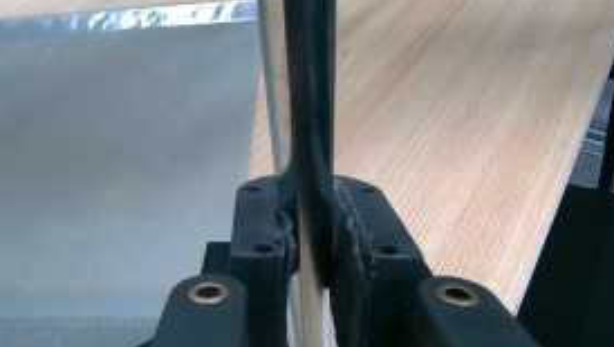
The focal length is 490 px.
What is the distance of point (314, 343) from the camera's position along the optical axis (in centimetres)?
10.8

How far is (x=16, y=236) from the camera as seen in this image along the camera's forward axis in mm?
202

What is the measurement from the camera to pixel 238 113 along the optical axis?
0.261 meters

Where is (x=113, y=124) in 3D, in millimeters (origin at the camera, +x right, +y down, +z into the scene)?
(-106, -27, 258)

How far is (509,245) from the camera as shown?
195 mm

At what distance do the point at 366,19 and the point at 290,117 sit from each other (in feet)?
0.904

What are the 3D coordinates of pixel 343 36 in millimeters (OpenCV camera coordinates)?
(23, -87, 317)

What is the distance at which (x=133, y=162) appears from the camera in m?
0.235

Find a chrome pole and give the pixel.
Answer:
(270,36)

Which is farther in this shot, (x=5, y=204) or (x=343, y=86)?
(x=343, y=86)

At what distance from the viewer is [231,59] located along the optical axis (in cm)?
30.2

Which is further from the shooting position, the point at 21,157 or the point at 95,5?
the point at 95,5

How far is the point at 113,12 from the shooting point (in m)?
0.350

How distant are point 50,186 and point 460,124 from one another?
203 mm

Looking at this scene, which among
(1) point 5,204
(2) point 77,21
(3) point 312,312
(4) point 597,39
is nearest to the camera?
(3) point 312,312

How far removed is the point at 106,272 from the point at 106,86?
5.53 inches

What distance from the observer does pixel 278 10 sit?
67mm

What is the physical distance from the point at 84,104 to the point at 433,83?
198 mm
